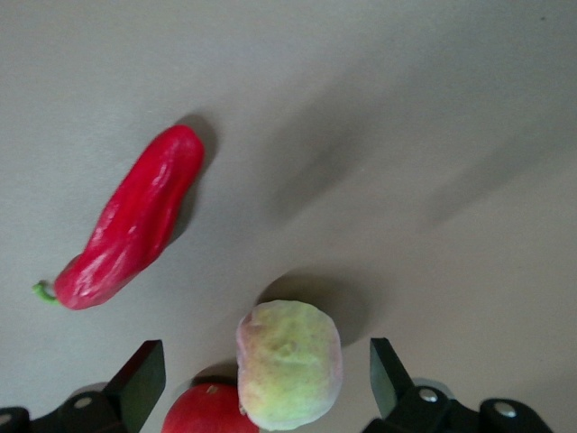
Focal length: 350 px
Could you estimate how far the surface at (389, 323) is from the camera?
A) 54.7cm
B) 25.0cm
B)
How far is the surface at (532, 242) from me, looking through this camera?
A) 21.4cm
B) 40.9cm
A)
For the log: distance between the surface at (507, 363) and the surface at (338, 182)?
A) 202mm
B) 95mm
A)
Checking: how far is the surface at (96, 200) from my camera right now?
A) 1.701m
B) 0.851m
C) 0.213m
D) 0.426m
C)
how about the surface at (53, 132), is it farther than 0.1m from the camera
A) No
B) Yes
B)
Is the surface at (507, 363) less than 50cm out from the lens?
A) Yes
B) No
A)
